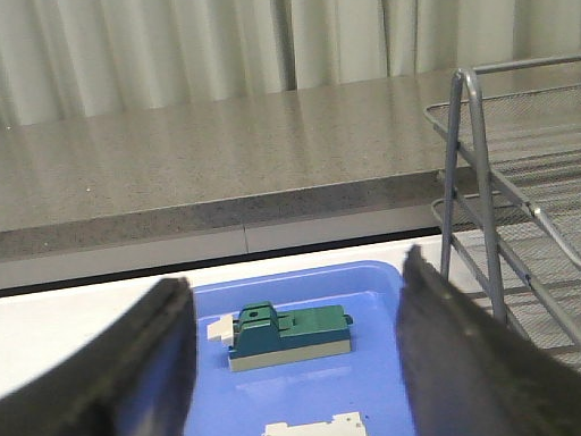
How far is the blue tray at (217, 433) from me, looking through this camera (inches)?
about 19.3 inches
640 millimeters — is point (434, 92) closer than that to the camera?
no
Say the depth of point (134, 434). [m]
about 0.083 meters
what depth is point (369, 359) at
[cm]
about 54.3 centimeters
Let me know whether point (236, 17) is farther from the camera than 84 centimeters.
yes
